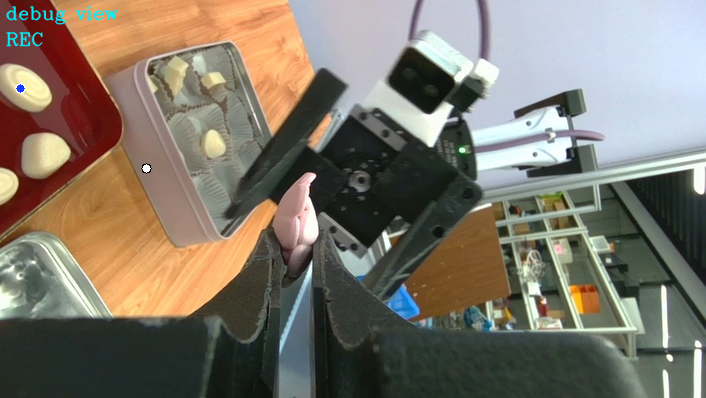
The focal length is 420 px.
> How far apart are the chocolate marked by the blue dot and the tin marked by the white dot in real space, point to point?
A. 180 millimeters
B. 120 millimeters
B.
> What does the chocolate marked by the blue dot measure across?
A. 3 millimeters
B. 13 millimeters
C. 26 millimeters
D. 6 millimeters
C.
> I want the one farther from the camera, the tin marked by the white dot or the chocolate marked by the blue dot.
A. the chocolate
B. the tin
B.
